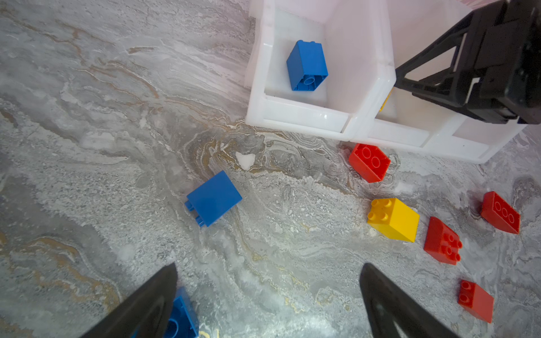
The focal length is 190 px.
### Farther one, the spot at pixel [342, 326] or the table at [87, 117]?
spot at pixel [342, 326]

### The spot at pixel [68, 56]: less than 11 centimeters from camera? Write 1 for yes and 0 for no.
0

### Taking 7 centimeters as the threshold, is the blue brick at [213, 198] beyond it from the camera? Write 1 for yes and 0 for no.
1

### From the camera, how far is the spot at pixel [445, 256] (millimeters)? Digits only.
242

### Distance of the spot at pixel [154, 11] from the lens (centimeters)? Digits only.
20.2

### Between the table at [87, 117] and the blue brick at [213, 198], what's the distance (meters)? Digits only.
0.128

